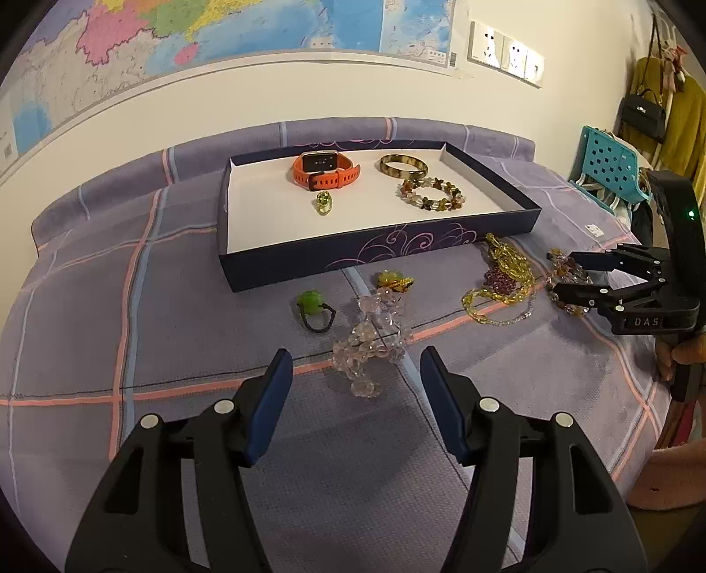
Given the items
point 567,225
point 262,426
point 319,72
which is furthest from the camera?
point 319,72

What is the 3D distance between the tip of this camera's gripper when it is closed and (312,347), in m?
0.028

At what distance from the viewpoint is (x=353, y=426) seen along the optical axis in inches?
4.59

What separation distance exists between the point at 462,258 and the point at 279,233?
15.1 centimetres

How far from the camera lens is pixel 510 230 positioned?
232mm

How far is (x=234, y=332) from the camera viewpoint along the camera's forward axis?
148 millimetres

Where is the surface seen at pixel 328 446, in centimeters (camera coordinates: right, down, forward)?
(-1.2, 7.5, 10.9)

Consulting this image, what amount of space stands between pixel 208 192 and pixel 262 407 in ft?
0.880

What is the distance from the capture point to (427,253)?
21.0cm

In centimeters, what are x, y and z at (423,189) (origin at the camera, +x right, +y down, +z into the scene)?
(7.6, -10.6, 28.5)

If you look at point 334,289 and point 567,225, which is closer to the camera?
point 334,289

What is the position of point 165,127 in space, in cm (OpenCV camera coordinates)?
(-26.6, -22.0, 26.2)

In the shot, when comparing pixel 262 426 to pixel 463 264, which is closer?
pixel 262 426

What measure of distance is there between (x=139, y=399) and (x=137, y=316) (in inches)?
2.55

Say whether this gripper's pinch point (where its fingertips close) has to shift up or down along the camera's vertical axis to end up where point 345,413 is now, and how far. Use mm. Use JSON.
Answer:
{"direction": "down", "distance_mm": 28}

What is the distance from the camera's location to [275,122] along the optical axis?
0.330 m

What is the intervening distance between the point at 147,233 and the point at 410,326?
254 millimetres

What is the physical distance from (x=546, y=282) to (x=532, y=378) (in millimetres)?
104

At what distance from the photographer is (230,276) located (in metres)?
0.159

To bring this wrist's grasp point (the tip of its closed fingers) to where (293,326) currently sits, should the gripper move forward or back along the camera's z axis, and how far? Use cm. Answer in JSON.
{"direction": "forward", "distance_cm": 2.4}

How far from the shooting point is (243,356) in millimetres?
138

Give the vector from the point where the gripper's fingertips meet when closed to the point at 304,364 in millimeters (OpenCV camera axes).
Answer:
(-27, 8, 8)

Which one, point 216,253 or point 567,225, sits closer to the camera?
point 216,253

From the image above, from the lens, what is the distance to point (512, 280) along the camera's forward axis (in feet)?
0.627

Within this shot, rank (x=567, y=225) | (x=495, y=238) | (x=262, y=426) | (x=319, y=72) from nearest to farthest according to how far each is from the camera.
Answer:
(x=262, y=426), (x=495, y=238), (x=567, y=225), (x=319, y=72)

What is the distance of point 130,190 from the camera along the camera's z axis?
269mm
